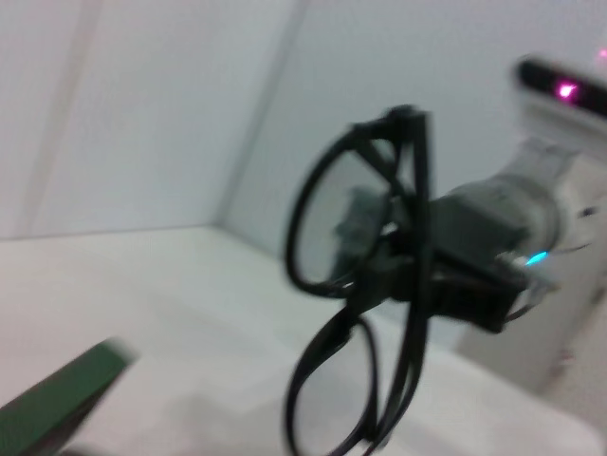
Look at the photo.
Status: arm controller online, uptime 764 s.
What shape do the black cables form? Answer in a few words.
Rounded loops
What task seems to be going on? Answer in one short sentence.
No clear task is visible; a robot arm is just held over a mostly empty white surface.
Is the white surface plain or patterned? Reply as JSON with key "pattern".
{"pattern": "plain"}
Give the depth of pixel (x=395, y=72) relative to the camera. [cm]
about 76.5 cm
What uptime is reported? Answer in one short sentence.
The reported uptime is 764 s.
